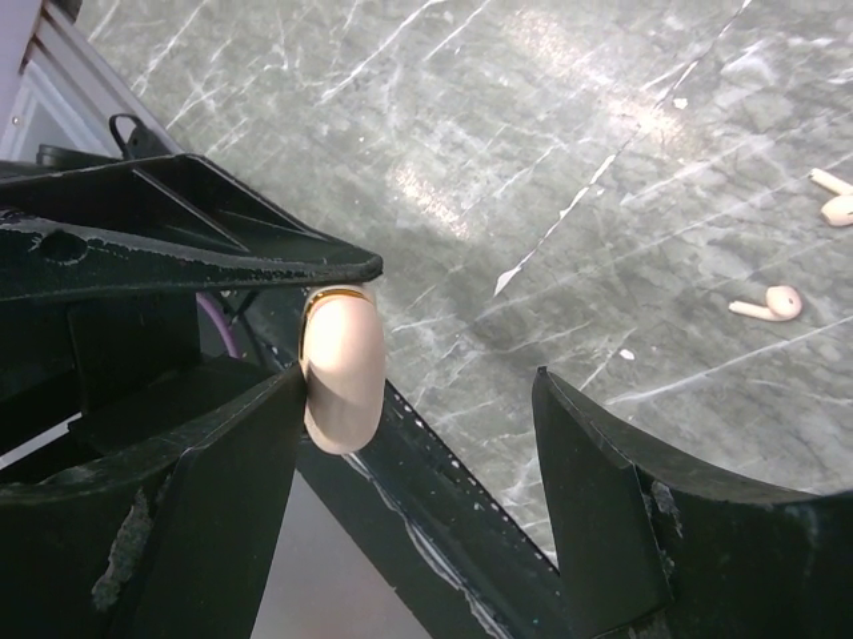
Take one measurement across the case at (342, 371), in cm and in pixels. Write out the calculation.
Actual span: about 5.3 cm
Edge pixels: (339, 286), (346, 454)
Span in the image = sqrt((346 - 339)^2 + (454 - 286)^2) = 168 px
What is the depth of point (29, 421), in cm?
16.4
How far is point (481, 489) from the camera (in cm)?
35.9
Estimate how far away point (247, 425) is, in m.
0.10
